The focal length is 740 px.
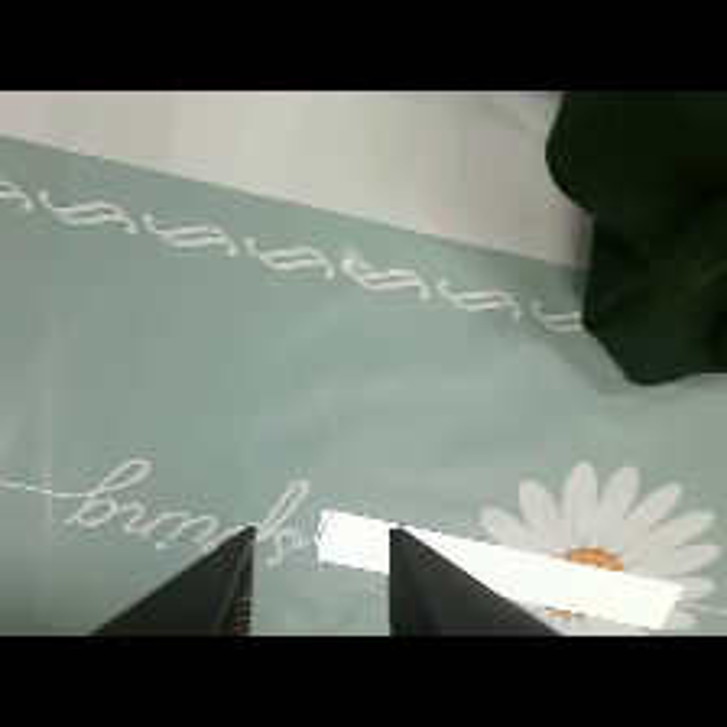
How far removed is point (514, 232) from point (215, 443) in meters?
0.14

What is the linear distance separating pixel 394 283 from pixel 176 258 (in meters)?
0.08

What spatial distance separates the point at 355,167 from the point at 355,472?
0.12m

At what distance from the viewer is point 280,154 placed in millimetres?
257

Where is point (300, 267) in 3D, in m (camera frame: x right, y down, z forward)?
(-0.006, -0.050, 0.273)

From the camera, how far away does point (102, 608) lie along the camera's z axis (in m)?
0.34

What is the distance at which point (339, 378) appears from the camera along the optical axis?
0.29 m

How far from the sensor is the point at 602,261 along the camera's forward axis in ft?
0.86

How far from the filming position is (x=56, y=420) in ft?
0.97

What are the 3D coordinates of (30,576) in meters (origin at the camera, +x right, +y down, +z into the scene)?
(-0.126, 0.076, 0.329)

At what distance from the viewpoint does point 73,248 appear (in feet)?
0.88

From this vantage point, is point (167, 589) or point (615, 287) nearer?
point (167, 589)

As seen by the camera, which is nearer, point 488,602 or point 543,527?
point 488,602

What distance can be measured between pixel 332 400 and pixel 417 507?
0.06 metres

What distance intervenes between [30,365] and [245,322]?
8.4 centimetres

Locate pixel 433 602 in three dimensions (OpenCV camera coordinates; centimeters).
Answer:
(2.4, 4.0, 14.9)

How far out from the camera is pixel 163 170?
0.845ft

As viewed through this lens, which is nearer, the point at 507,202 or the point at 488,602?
the point at 488,602

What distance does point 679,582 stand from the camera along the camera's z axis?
0.34 metres

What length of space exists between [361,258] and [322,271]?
0.01 metres

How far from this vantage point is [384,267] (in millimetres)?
274
